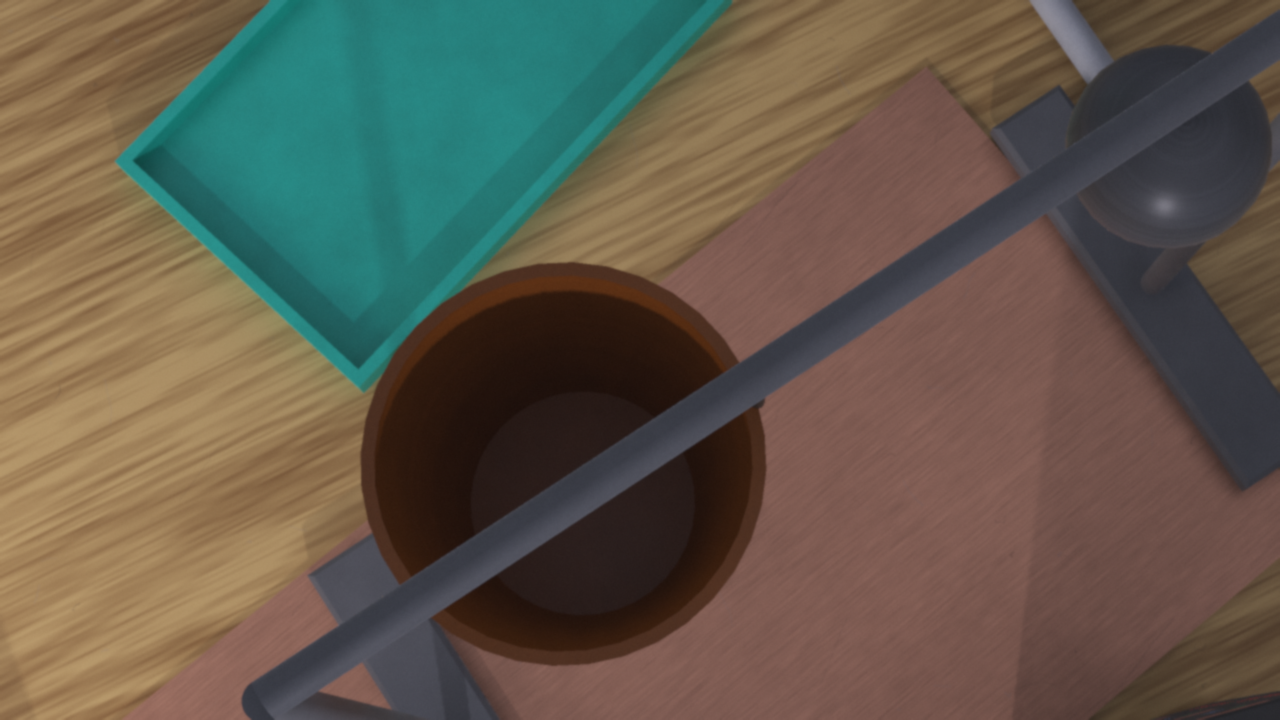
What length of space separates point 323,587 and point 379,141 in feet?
0.553

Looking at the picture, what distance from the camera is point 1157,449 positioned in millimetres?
931

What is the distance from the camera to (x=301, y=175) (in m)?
0.956

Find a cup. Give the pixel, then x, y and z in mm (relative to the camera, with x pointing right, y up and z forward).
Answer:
[534,420], at (-26, -15, 632)

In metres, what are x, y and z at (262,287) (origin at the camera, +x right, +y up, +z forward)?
(-0.138, 0.027, 0.938)

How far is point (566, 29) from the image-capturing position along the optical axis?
96.3 cm

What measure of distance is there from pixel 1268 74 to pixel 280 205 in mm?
371

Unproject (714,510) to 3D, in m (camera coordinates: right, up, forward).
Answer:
(0.017, -0.035, 0.594)

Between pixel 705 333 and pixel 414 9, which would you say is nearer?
pixel 705 333

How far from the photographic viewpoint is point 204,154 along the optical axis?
37.74 inches

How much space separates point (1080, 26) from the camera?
3.109ft

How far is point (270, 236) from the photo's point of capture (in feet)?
3.126

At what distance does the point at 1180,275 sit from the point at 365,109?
1.007 feet

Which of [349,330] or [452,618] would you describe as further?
[349,330]

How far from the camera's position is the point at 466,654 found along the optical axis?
0.926m

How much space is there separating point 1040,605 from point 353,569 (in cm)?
24.7

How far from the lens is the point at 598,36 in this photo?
962 millimetres
